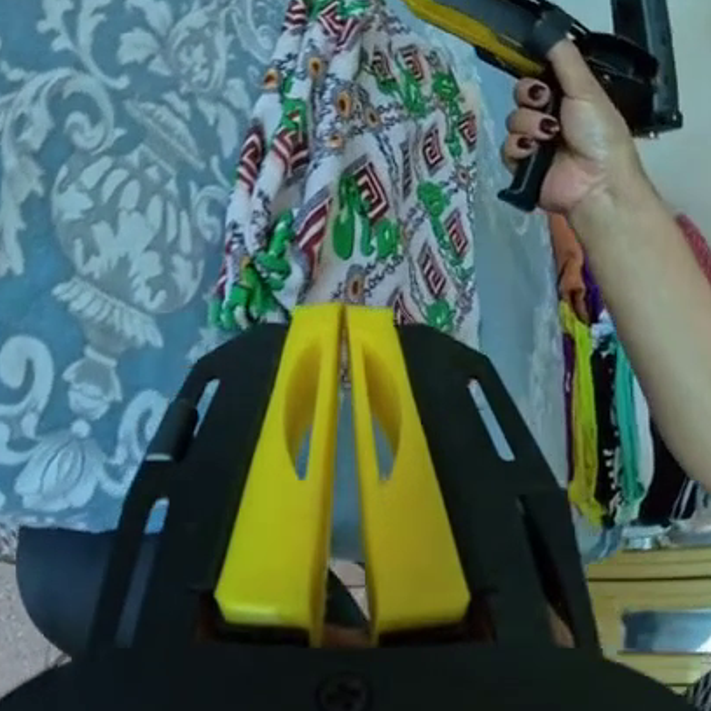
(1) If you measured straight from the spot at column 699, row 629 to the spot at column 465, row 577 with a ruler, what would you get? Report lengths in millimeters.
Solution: About 2425 millimeters.
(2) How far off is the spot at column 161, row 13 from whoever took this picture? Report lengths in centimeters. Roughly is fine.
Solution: Around 23 centimeters.
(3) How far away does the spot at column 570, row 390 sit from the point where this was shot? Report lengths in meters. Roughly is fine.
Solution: Close to 1.08 meters.
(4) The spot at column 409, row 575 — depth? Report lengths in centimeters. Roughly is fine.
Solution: I'd say 7 centimeters.
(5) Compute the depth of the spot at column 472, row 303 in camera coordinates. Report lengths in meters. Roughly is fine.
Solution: About 0.55 meters from the camera.
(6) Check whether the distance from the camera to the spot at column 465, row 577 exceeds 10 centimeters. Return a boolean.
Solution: false
